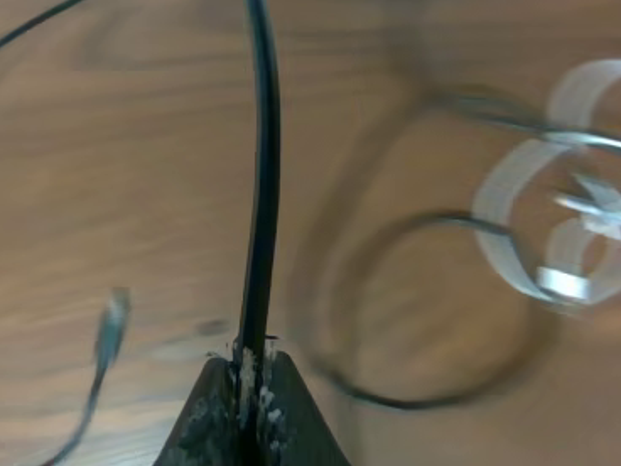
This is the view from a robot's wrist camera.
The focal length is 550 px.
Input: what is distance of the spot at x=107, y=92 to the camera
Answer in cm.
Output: Approx. 36.4 cm
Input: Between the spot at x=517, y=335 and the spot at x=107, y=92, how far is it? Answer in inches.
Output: Approx. 12.5 in
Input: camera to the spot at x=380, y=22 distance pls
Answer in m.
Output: Approx. 0.387 m
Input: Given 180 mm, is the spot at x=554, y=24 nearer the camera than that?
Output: No
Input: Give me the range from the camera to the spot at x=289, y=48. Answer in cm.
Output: Approx. 37.9 cm
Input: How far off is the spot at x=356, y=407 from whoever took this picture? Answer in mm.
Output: Approx. 360 mm
